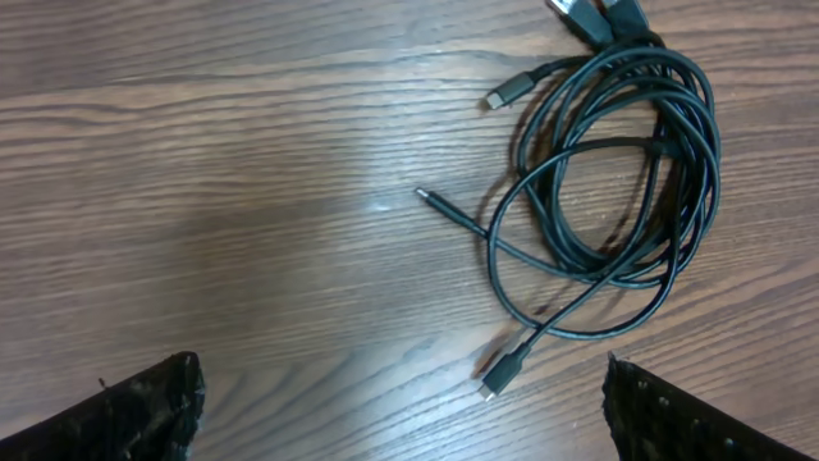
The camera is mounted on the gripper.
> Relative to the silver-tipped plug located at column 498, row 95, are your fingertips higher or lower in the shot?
lower
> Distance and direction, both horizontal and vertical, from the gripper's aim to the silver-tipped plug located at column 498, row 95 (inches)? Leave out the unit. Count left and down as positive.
[-1.9, -1.6]
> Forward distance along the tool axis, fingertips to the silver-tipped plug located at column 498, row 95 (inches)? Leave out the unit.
6.4
